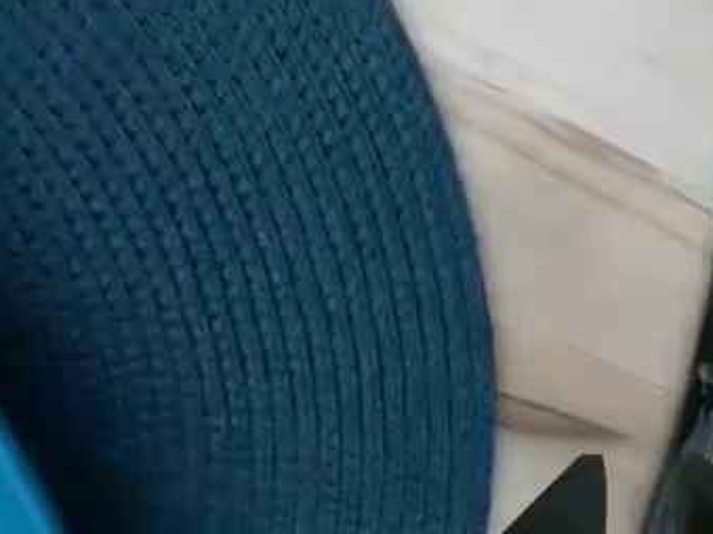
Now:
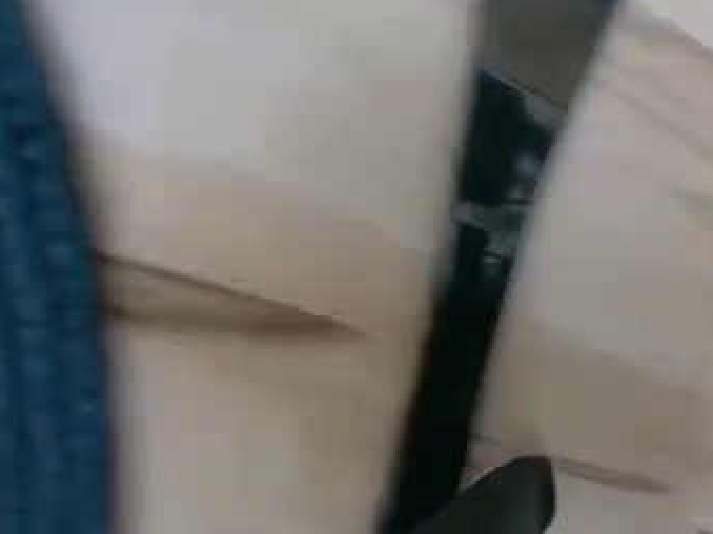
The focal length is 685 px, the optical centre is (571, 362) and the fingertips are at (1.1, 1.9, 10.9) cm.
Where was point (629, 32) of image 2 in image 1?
out of view
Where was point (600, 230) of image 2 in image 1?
out of view
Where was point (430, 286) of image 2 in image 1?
[674, 414]
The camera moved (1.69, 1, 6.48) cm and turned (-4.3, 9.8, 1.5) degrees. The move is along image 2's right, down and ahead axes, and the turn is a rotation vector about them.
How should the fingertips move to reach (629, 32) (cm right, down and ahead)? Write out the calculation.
In image 1: out of view, so can't triangulate
Depth: about 9.3 cm
Right of the camera = (x - centre x) * depth / focal length = (629 - 571) * 9.3 / 685 = 0.8 cm
Down from the camera = (y - centre y) * depth / focal length = (32 - 362) * 9.3 / 685 = -4.5 cm
Offset = (right, down, depth) - fingertips = (0.8, -4.5, 9.3) - (1.1, 1.9, 10.9) = (-0.3, -6.4, -1.6) cm
Between the fingers? no
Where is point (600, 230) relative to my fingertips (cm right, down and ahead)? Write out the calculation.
In image 1: out of view, so can't triangulate
Depth: about 10.0 cm
Right of the camera = (x - centre x) * depth / focal length = (600 - 571) * 10.0 / 685 = 0.4 cm
Down from the camera = (y - centre y) * depth / focal length = (230 - 362) * 10.0 / 685 = -1.9 cm
Offset = (right, down, depth) - fingertips = (0.4, -1.9, 10.0) - (1.1, 1.9, 10.9) = (-0.7, -3.8, -0.9) cm
Between the fingers? no
